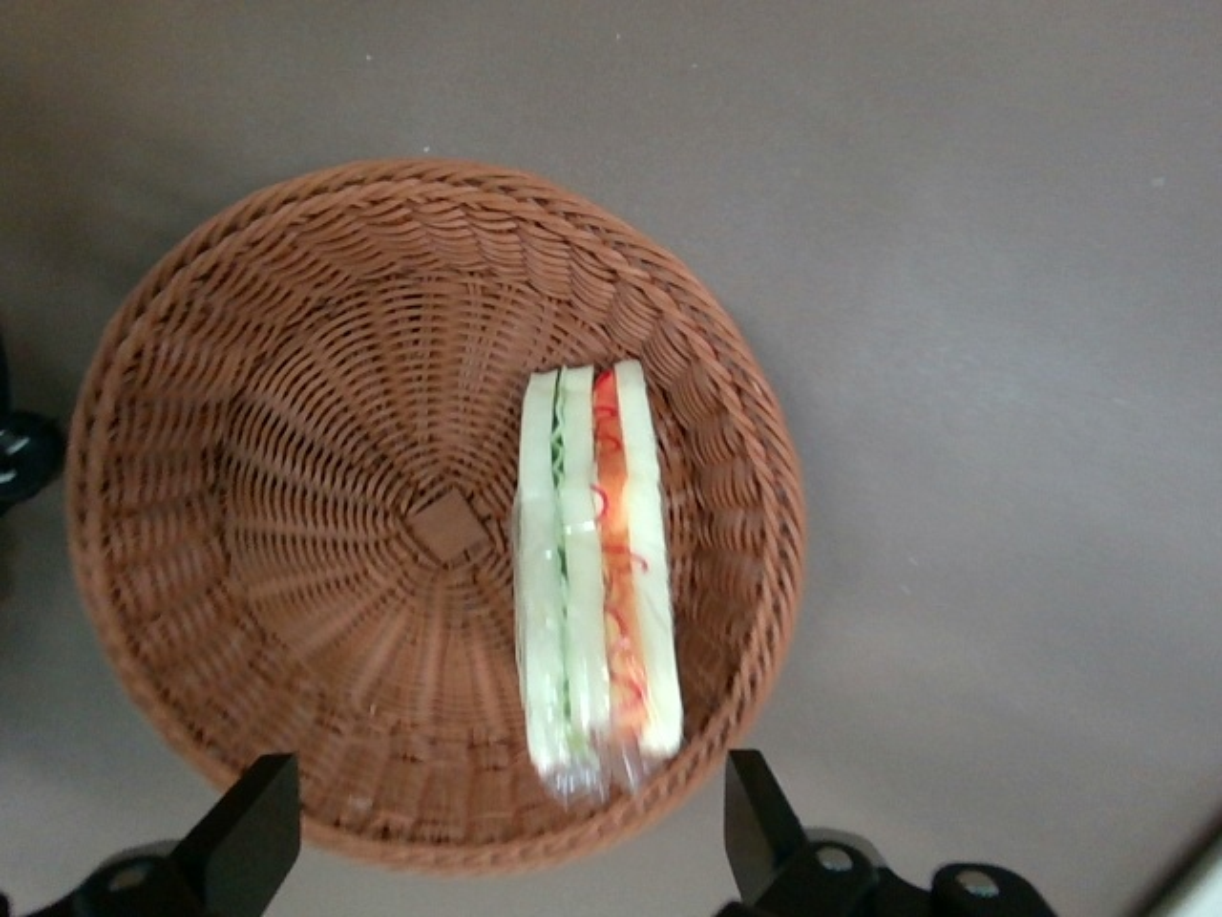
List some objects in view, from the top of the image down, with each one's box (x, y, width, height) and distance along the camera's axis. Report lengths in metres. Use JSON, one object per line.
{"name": "brown wicker basket", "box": [69, 160, 735, 713], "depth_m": 0.323}
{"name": "packaged sandwich", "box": [516, 361, 166, 439], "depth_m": 0.230}

